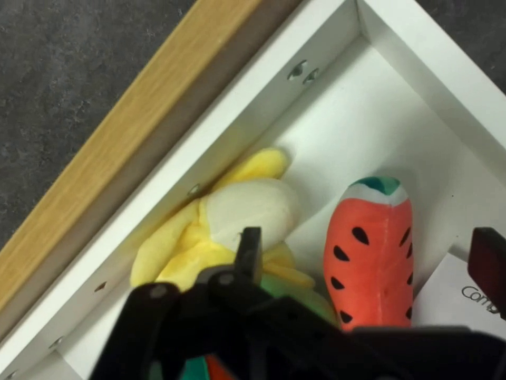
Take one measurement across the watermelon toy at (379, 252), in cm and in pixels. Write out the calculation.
Physical size ≈ 5.1 cm
Endpoints: (324, 254), (413, 252)
Apparent size = √((413 − 324)² + (254 − 252)²) = 89 px
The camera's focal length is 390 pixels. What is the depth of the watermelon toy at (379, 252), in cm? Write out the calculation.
Distance = focal length × physical size / apparent size = 390 × 5.1 / 89 = 22.3 cm
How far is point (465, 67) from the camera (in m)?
0.142
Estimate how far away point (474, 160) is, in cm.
23.8
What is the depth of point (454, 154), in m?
0.240
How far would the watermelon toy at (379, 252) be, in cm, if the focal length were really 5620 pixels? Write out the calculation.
Distance = focal length × physical size / apparent size = 5620 × 5.1 / 89 = 322.0 cm
